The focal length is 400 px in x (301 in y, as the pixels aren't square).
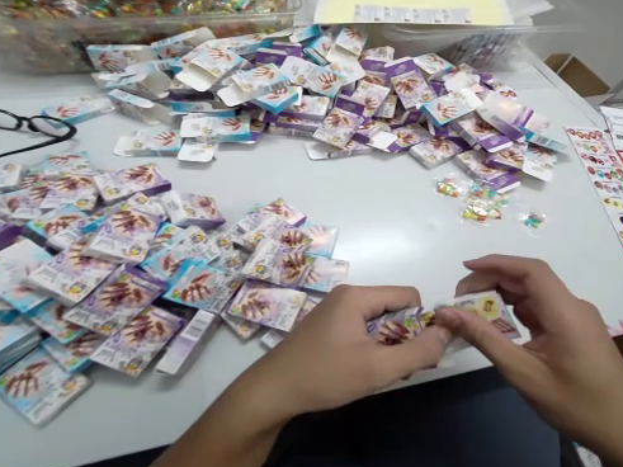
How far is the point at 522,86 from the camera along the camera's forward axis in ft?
1.88

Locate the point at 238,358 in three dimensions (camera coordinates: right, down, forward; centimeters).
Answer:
(-6.0, 13.6, 40.6)

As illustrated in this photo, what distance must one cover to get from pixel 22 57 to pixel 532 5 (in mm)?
710

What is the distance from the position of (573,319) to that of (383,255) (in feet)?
0.80

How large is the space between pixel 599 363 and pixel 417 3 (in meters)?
0.56

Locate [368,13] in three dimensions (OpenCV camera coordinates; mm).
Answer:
(74, -385, 454)

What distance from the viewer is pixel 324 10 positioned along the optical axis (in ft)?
1.53

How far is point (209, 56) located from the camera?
44.3 centimetres

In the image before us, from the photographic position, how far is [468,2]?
0.45 metres

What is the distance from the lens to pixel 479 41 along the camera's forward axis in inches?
19.75

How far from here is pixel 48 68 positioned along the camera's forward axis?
1.758ft

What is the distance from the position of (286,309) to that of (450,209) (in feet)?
0.78

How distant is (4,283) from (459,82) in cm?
54.3

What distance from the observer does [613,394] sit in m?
0.23

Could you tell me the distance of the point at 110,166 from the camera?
1.614 ft

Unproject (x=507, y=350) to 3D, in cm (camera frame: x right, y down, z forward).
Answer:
(11.0, 8.4, 24.7)

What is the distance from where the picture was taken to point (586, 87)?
1.04m

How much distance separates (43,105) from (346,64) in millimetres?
406
